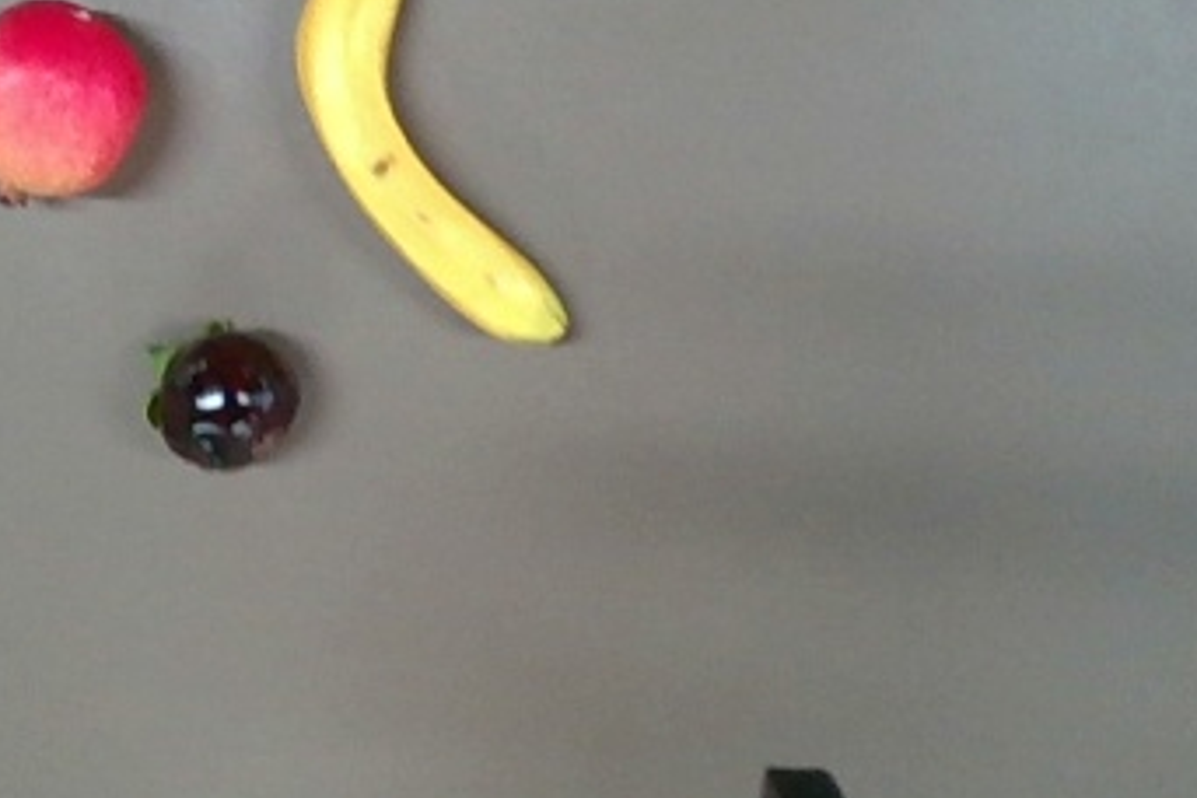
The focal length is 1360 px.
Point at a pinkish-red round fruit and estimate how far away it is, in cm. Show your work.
Position in the image: (50, 99)
Edges: (52, 1), (52, 197)
Apparent size = 197 - 1 = 196 px
Actual size ≈ 7.8 cm
Distance from the camera = focal length × actual size / apparent size = 1360 × 7.8 / 196 = 54.1 cm
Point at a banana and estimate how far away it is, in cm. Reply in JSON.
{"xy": [351, 12], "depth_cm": 55.0}
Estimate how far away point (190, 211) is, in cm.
60.1
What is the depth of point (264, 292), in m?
0.61
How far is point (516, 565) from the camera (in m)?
0.63
